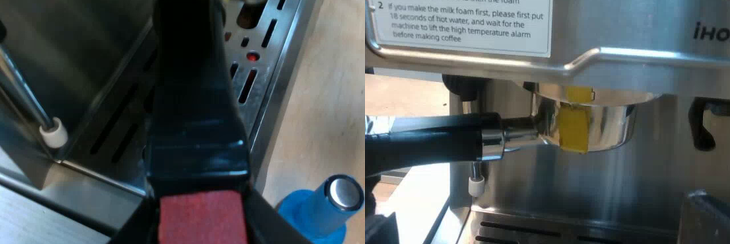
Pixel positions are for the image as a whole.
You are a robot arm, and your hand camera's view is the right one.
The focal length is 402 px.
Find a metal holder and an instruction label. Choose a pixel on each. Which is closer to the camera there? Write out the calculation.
Metal holder: pixel (598, 124), depth ≈ 21.7 cm
Instruction label: pixel (460, 18), depth ≈ 15.3 cm
Comparison: 15.3 < 21.7
Closer to the camera: instruction label
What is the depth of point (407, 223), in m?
0.33
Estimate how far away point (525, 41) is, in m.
0.15
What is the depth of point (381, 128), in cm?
21.2
